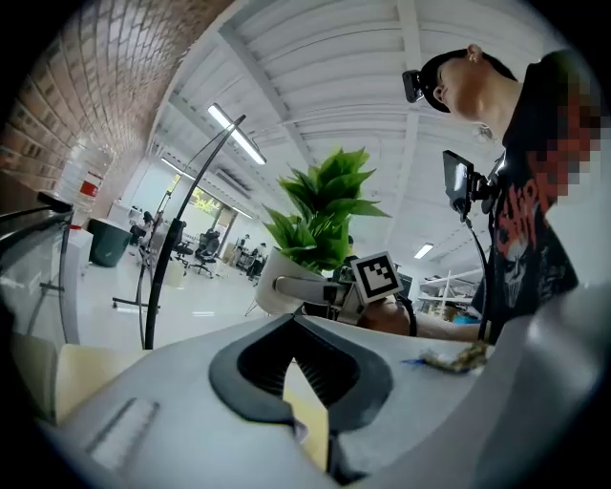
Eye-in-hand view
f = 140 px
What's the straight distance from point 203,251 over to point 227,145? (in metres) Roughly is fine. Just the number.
2.64
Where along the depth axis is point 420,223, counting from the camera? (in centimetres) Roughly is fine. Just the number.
272
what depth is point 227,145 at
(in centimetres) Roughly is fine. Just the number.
242
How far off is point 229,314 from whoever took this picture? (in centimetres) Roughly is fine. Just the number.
203
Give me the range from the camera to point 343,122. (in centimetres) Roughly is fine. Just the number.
144
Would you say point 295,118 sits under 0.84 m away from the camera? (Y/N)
N
